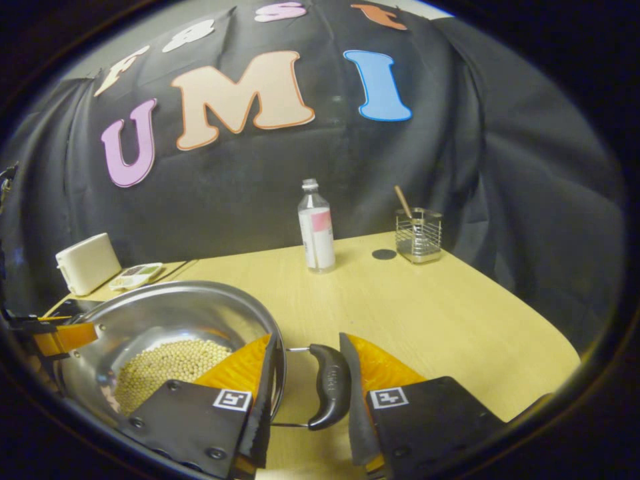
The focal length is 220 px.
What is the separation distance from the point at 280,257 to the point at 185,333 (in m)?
0.340

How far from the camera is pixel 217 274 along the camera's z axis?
46.6 cm

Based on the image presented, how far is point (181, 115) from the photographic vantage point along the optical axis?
39.4 centimetres

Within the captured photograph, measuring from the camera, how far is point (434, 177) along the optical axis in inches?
20.98

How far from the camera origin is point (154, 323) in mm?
197

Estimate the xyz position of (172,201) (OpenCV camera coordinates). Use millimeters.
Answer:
(-420, -131, 497)

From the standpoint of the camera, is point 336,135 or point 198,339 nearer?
point 198,339

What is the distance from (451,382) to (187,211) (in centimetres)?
65.2

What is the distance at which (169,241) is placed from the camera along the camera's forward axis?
21.33 inches

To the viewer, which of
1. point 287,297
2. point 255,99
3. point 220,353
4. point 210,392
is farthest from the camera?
point 255,99

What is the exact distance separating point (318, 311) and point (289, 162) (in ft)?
1.315

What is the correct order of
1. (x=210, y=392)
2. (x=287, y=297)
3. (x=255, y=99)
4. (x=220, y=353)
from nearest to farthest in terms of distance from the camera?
(x=210, y=392) < (x=220, y=353) < (x=287, y=297) < (x=255, y=99)

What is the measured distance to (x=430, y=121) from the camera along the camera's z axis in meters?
0.459

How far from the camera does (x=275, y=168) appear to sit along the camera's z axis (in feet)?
1.650

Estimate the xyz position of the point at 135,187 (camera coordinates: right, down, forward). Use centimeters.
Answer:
(-56.6, -19.1, 45.5)

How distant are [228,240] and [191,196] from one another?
18.1 cm

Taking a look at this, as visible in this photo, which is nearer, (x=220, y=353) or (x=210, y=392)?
(x=210, y=392)

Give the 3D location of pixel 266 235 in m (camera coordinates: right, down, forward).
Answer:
(-0.147, -0.014, 0.572)

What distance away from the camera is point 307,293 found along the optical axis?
1.177 feet

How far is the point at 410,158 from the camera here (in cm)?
50.9

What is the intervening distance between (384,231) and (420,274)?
0.864 ft

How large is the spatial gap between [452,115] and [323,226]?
57.1 cm

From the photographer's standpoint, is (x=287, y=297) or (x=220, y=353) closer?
(x=220, y=353)
